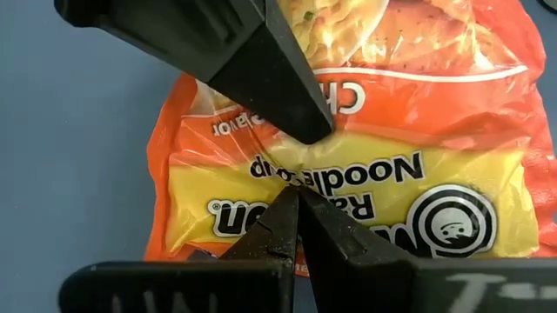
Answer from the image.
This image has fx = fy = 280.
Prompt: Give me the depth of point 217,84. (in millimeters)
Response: 77 mm

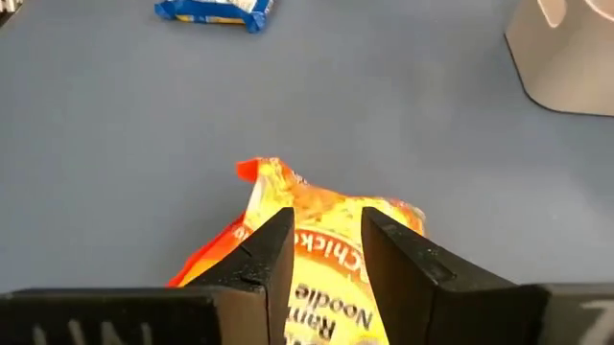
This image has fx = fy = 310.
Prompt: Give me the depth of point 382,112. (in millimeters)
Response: 259 mm

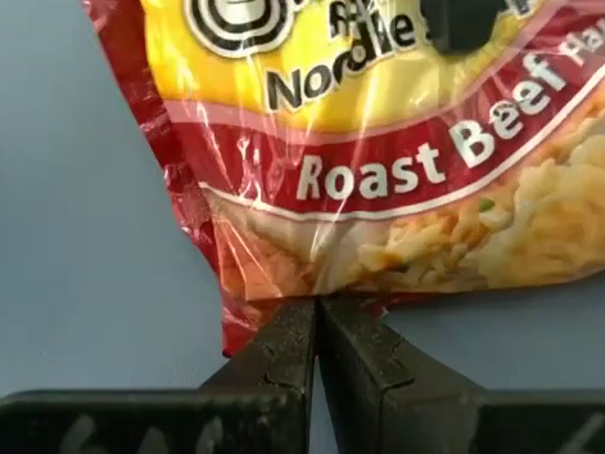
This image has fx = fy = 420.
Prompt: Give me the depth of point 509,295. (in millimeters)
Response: 111 mm

